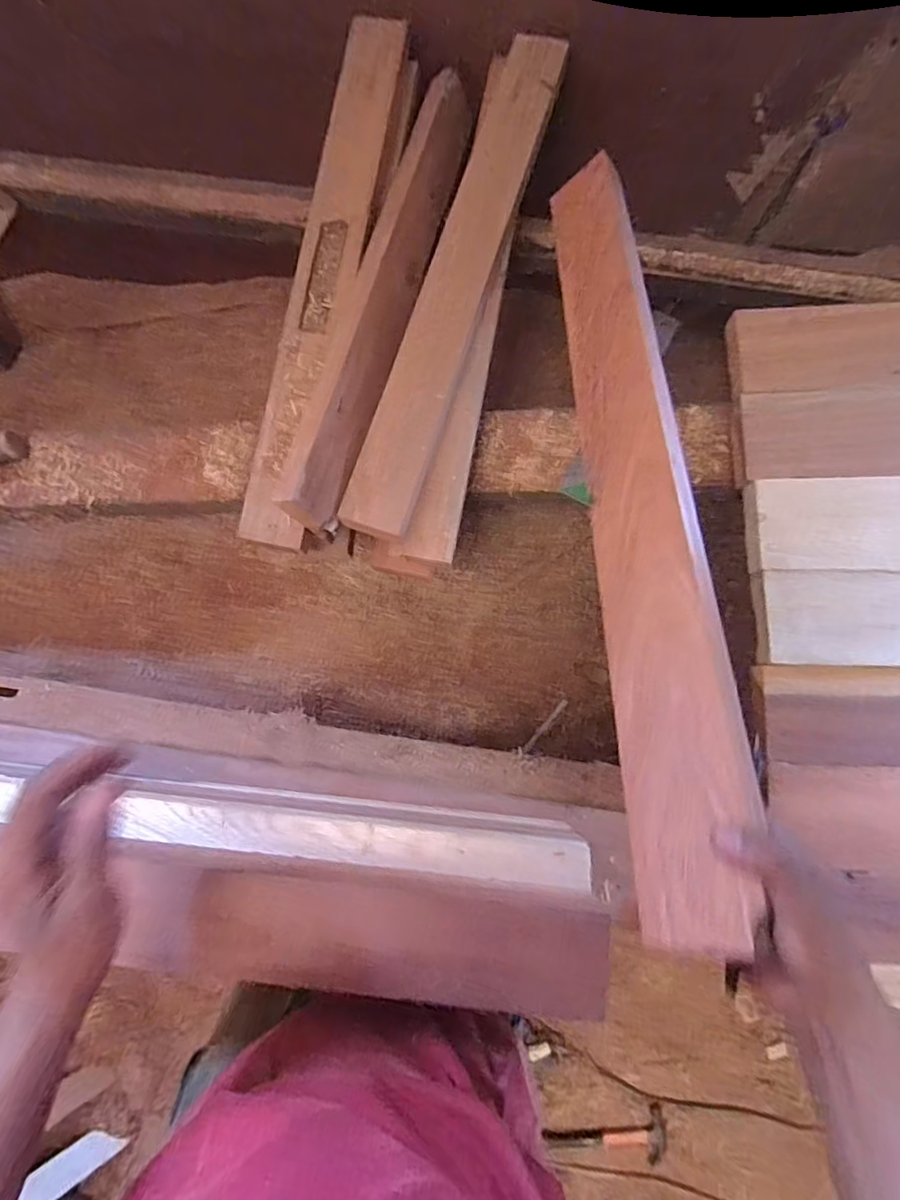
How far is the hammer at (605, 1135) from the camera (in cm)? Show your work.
Edges: (549, 1148), (666, 1118)
Real size parallel to the image plane ≈ 25.9 cm
Size in pixels = √((666 - 549)² + (1148 - 1118)²) = 121 px
Focal length ≈ 550 px
Depth = focal length · real size / size in pixels = 550 · 25.9 / 121 = 117.7 cm
